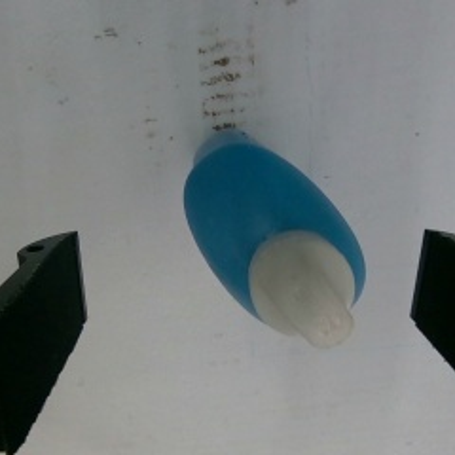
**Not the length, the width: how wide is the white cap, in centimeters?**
3.1 centimetres

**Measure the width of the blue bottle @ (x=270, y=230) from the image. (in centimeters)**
4.9 centimetres

